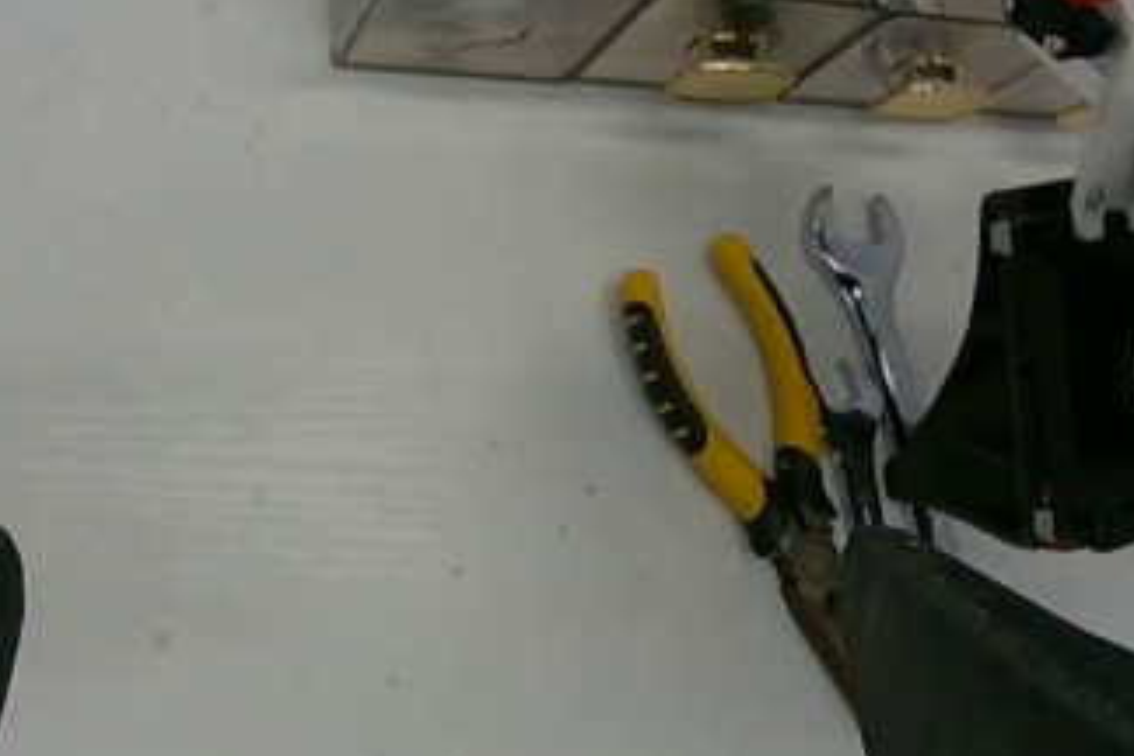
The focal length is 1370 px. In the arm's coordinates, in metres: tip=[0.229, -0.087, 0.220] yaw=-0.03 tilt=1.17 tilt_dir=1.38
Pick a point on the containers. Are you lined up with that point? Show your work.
Containers: pixel (470, 19)
Going straight down, the gripper lands at: (152, 673)
Gap right in the image ≈ 0.073 m
Gap up in the image ≈ 0.182 m
Image right, in the arm's axes = (cos(yaw), sin(yaw)) = (cos(-0.03), sin(-0.03)) = (1.000, -0.030)
Image up, in the arm's axes = (-sin(yaw), cos(yaw)) = (0.030, 1.000)
Move = gap right × image right + gap up × image up = 0.073 × (1.000, -0.030) + 0.182 × (0.030, 1.000) = (0.078, 0.180) m
New position = tip + move = (0.229, -0.087) + (0.078, 0.180) = (0.307, 0.093) m
Length of the move = √(0.078² + 0.180²) = 0.196 m
Lined up (within 0.02 m)? 0.196 ≥ 0.02, so no
